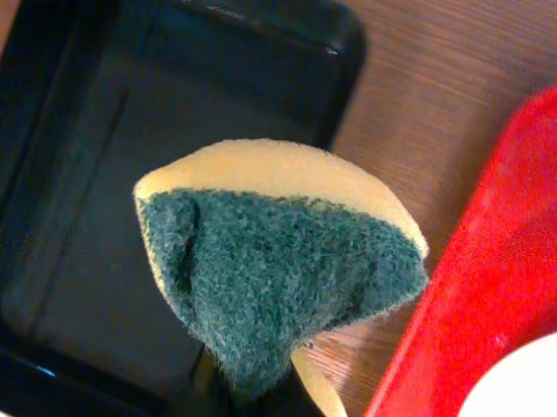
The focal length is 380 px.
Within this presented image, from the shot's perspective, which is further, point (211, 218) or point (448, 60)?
point (448, 60)

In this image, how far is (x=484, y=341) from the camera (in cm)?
23.6

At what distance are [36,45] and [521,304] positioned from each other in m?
0.328

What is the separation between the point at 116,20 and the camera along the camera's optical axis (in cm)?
23.4

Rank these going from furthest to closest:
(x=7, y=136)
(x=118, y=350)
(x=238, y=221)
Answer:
(x=118, y=350)
(x=7, y=136)
(x=238, y=221)

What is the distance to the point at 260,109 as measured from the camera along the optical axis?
23.4cm

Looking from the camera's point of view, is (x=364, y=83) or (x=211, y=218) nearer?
(x=211, y=218)

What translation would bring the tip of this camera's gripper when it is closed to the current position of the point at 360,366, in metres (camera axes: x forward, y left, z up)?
(0.142, -0.059, -0.064)

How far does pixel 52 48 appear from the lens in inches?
8.74

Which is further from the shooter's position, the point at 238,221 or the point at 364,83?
the point at 364,83

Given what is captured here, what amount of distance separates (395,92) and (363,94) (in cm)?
1.9

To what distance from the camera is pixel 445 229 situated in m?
0.237

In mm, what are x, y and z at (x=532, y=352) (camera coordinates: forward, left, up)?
(233, -149, -85)

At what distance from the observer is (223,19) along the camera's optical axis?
0.765 ft

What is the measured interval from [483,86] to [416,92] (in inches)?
1.57

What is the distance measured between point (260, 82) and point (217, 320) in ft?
0.632

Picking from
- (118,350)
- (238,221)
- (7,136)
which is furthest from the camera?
(118,350)

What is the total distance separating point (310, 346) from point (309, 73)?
17.0 cm

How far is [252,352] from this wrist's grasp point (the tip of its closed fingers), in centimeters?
2.9

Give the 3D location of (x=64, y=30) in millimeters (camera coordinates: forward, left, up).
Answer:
(226, 135, 113)

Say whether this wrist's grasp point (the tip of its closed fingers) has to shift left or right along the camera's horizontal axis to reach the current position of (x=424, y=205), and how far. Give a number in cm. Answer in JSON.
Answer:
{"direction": "right", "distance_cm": 9.7}

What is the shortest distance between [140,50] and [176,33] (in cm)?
2.6

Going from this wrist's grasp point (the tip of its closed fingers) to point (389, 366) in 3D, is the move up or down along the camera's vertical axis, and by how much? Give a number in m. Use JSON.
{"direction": "down", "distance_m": 0.059}

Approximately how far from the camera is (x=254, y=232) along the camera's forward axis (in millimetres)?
65

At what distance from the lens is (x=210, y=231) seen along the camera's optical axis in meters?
0.067

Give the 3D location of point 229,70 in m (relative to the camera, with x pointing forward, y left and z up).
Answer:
(0.234, 0.031, 0.087)

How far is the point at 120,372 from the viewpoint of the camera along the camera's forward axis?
23.5 cm
